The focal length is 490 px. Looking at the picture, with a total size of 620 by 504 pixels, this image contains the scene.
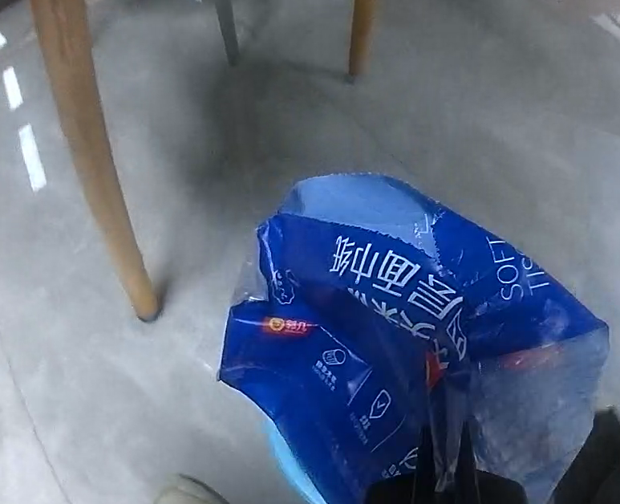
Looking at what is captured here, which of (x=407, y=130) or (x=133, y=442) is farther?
(x=407, y=130)

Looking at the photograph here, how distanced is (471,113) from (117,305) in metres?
0.705

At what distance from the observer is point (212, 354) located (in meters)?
0.659

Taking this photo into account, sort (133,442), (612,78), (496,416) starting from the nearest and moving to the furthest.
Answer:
(496,416)
(133,442)
(612,78)

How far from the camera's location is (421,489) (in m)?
0.088

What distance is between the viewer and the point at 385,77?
950 mm

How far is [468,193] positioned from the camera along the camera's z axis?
2.540 feet

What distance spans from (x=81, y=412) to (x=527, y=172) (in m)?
0.815

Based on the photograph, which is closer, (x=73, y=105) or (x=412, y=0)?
(x=73, y=105)

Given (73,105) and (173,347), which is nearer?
(73,105)

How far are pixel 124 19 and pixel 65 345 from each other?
0.944m

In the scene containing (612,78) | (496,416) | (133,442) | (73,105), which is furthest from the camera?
(612,78)

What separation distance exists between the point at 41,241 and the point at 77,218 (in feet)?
0.267

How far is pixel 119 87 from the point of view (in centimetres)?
101.5

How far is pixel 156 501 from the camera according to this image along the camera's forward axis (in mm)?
523

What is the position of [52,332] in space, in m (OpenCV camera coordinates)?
(-0.419, 0.108, 0.702)

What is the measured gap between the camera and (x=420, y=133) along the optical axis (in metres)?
0.855

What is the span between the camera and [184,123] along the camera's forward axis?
916mm

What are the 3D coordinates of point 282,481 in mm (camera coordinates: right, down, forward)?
(-45, 277, 561)

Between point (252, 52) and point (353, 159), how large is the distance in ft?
1.332

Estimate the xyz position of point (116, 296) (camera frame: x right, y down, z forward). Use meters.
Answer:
(-0.304, 0.058, 0.723)

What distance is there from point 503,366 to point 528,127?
33.99 inches

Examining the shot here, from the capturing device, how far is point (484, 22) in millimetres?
1068
